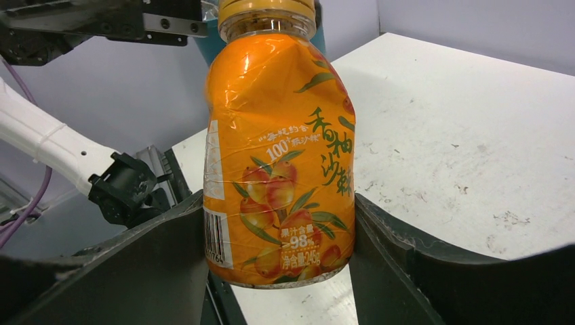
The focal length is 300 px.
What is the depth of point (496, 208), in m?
0.386
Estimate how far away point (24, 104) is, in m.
0.393
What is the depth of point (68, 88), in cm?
59.5
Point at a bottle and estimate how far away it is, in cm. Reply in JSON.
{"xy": [280, 212], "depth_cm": 9.6}
